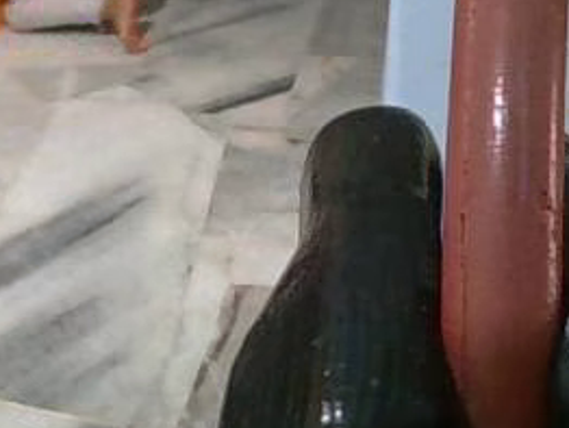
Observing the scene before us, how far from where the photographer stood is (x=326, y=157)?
0.089m

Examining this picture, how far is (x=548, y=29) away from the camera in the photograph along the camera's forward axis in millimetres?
64

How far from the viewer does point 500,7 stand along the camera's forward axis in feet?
0.211

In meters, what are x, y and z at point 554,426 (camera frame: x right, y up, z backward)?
(0.019, -0.015, -0.061)

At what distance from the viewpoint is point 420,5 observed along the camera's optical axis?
275 mm

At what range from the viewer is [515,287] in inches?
2.42

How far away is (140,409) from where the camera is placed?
1.105 m

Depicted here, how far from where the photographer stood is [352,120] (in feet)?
0.307

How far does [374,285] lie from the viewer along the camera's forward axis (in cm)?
6.8

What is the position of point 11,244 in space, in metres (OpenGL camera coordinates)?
(-0.383, -0.039, -1.339)

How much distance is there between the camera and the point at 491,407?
62 mm

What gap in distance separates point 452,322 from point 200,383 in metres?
1.098

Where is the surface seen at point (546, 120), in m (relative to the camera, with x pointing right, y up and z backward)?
(0.019, 0.007, -0.063)

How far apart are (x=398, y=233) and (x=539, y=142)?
0.015 m

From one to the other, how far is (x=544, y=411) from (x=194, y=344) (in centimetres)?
114.2

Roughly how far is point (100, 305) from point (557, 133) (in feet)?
3.980
